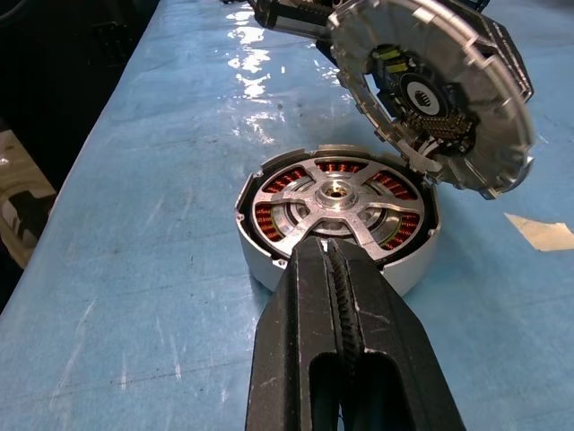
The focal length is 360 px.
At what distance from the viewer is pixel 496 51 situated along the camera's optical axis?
105mm

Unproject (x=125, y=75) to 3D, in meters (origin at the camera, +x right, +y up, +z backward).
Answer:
(-0.188, 0.169, -0.421)

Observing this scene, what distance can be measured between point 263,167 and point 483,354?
13.2cm

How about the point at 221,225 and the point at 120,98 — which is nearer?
the point at 221,225

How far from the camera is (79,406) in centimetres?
14.4

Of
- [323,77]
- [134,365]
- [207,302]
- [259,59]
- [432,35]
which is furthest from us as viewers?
[259,59]

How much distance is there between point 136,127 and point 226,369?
0.247 m

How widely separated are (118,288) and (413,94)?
0.551 feet

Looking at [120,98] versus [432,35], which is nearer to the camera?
[432,35]

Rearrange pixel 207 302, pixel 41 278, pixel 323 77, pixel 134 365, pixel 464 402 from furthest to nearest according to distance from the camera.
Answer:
pixel 323 77, pixel 41 278, pixel 207 302, pixel 134 365, pixel 464 402

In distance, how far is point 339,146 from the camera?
7.87 inches

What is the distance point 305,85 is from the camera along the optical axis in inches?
13.76

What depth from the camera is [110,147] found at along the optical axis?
0.971 ft

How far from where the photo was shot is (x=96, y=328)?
169 millimetres

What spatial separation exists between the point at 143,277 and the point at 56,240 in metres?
0.075

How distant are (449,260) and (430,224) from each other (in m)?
0.040

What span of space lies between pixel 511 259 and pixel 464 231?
26 millimetres

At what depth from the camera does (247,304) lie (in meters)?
0.171

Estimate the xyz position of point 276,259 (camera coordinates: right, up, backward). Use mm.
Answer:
(-3, -18, -147)

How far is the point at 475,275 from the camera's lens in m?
0.171

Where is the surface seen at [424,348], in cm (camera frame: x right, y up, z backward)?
(2.5, -2.3, -6.2)

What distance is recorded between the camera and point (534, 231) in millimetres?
188
